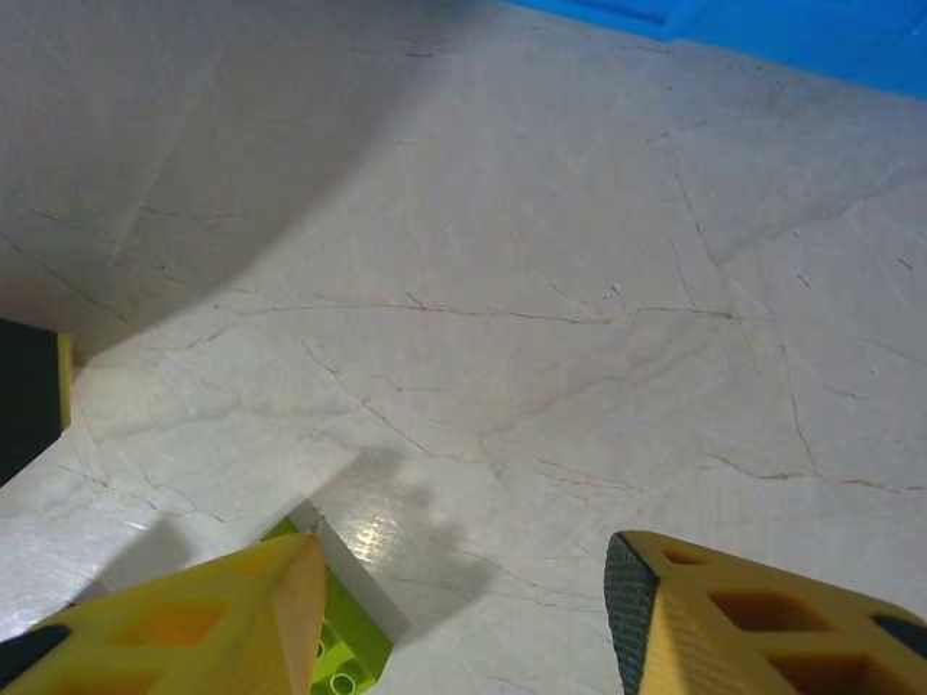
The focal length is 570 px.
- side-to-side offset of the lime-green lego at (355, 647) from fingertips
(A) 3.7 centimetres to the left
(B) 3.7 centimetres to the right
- A
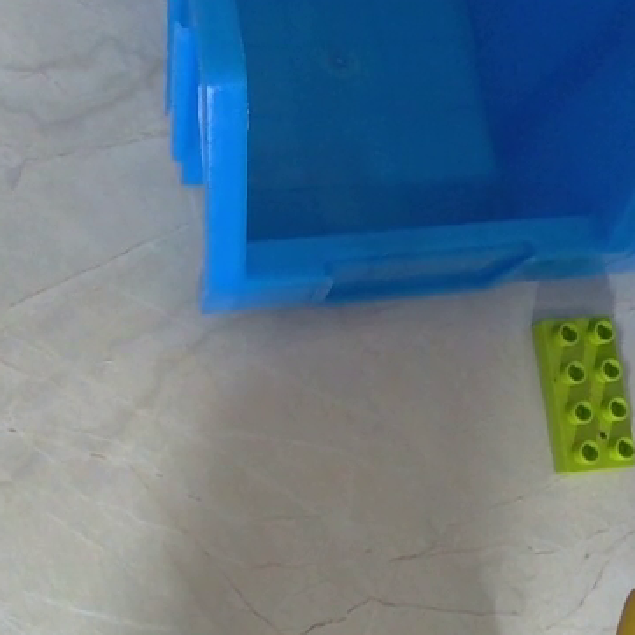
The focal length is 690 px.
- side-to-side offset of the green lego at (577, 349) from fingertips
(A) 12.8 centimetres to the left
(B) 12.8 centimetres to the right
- B
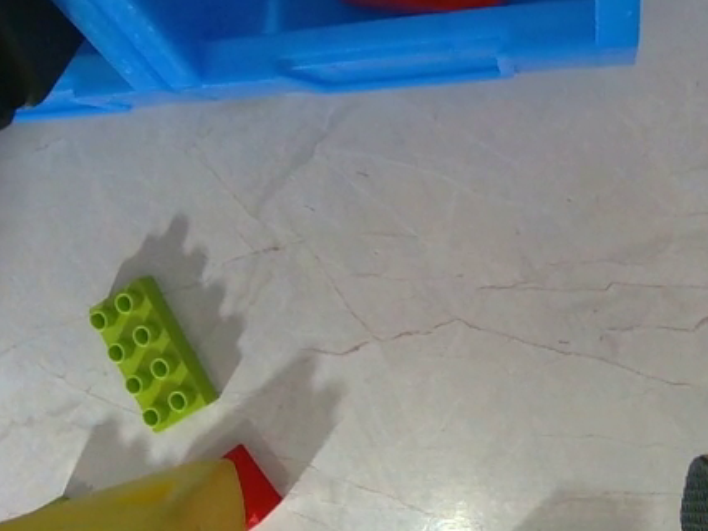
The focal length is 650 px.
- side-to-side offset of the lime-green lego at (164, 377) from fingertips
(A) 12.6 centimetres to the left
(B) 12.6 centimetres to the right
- A
